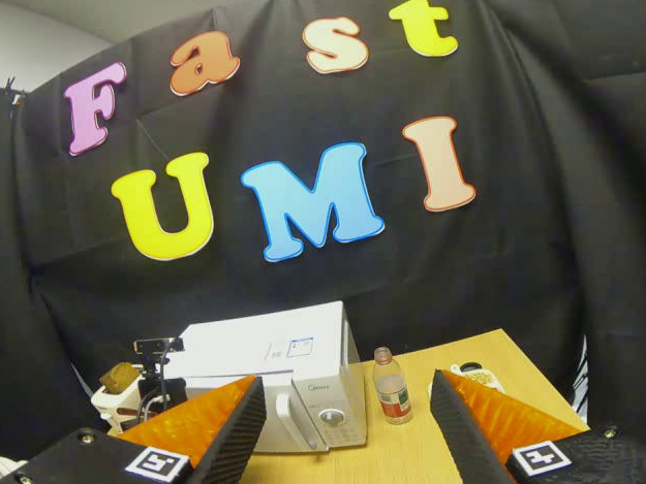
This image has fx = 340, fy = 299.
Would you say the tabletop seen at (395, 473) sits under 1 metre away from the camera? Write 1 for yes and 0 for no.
1
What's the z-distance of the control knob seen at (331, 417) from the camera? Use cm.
49.9 centimetres.
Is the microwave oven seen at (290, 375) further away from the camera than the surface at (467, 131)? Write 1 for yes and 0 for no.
0
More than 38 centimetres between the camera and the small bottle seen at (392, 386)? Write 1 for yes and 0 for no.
1
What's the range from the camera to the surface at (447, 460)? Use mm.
Its depth is about 439 millimetres.
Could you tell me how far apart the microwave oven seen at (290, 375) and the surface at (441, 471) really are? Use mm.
Straight line: 339 millimetres.
